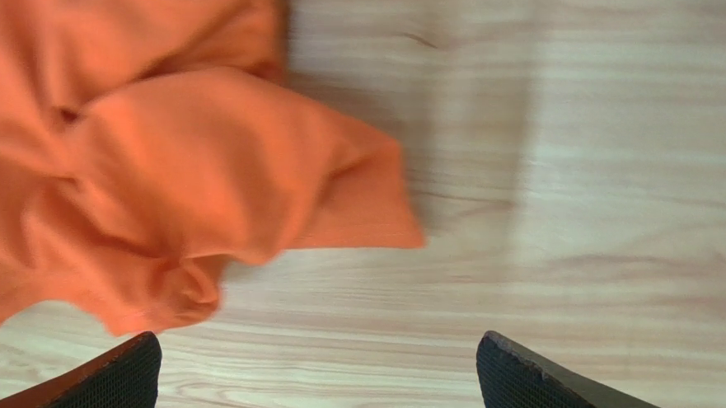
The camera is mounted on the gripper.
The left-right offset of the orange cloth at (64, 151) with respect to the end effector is 107 mm to the left.
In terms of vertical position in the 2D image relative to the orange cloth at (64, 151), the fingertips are further down.
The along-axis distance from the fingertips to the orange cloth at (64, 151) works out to 96 mm.
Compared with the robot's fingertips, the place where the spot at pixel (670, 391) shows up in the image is lower.
